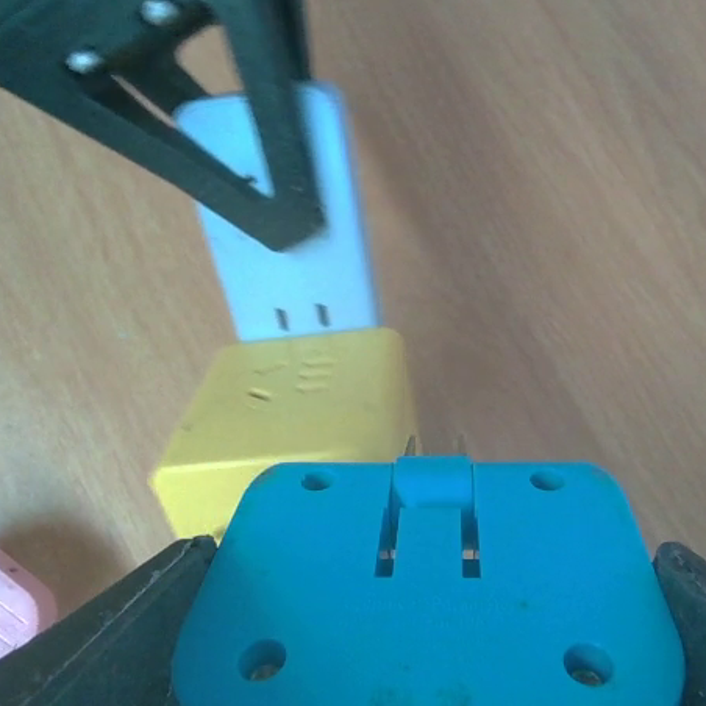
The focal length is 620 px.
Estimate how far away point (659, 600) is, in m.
0.08
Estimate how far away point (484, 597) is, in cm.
8.2
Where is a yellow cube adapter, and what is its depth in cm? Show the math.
Position in the image: (327, 397)
Edges: (156, 471), (406, 361)
Apparent span = sqrt((406 - 156)^2 + (471 - 361)^2) = 273 px
True span ≈ 7.0 cm
Distance from the camera = focal length * true span / apparent span = 620 * 7.0 / 273 = 15.9 cm
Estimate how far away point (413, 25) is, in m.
0.36
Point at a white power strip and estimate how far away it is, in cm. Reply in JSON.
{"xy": [313, 288], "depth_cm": 17.8}
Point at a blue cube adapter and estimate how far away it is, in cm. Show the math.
Position in the image: (417, 595)
Edges: (197, 596), (663, 596)
Apparent span = 663 - 197 = 466 px
True span ≈ 6.3 cm
Distance from the camera = focal length * true span / apparent span = 620 * 6.3 / 466 = 8.4 cm
